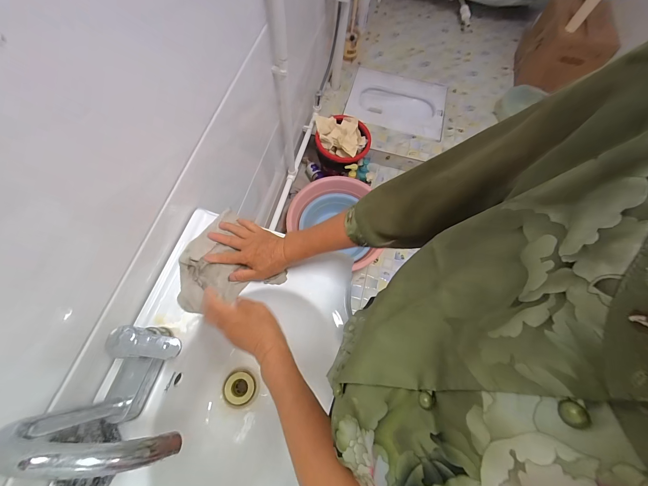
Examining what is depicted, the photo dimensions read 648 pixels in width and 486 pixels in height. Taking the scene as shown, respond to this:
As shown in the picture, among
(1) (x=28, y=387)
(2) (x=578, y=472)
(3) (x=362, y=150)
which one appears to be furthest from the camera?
(3) (x=362, y=150)

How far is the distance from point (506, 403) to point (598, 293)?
0.07m

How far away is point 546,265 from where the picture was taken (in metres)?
0.17

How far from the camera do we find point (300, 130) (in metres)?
1.30

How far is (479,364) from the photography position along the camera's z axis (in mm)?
171

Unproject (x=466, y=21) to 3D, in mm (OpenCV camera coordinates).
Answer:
(876, -1363, 1696)

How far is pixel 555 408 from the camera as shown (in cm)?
14.0

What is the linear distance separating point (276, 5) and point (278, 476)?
0.98 metres

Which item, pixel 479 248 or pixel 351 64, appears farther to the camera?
pixel 351 64

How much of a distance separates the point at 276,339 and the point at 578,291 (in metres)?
0.31

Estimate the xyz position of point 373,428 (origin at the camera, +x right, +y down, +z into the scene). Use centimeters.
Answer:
(3.6, 13.8, 20.5)

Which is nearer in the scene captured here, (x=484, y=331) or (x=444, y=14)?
(x=484, y=331)

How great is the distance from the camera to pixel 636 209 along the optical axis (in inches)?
5.58

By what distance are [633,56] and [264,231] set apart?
0.49 metres

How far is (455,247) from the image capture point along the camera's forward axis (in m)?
0.22

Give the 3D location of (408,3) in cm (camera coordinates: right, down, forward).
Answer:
(53.6, -152.4, 175.4)

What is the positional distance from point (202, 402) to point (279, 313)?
24.3 cm

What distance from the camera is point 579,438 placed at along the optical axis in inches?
5.02

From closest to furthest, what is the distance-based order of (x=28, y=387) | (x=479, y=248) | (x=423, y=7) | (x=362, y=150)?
1. (x=479, y=248)
2. (x=28, y=387)
3. (x=362, y=150)
4. (x=423, y=7)

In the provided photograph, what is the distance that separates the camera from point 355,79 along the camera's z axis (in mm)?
1525

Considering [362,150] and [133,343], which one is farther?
[362,150]

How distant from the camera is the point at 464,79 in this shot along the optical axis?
5.213ft

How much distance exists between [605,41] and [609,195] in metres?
1.77
